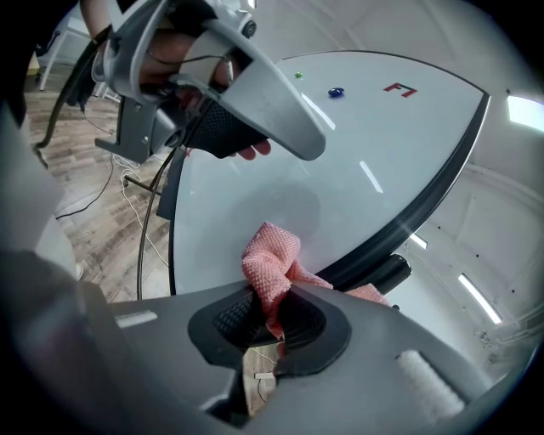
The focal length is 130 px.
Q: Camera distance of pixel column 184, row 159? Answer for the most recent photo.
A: Roughly 491 millimeters.
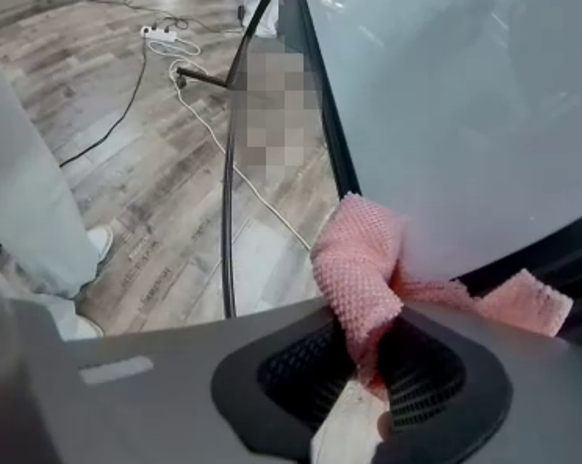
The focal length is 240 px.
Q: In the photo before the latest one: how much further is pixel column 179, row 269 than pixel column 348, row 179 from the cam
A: 96 millimeters behind.
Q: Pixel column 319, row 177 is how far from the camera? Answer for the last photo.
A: 1337 millimeters, roughly.
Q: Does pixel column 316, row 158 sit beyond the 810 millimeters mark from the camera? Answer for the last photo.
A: Yes.
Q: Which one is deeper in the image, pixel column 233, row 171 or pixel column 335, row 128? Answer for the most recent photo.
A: Probably pixel column 233, row 171.
